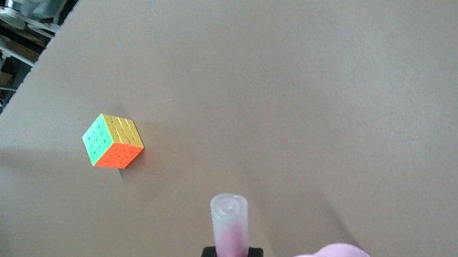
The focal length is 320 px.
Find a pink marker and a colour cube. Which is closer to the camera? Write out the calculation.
Pink marker: at (229, 231), depth ≈ 13.9 cm
Colour cube: at (113, 141), depth ≈ 46.6 cm
Comparison: 13.9 < 46.6
Closer to the camera: pink marker
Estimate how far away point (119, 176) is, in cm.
54.2
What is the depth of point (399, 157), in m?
0.321
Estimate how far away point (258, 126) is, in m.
0.409
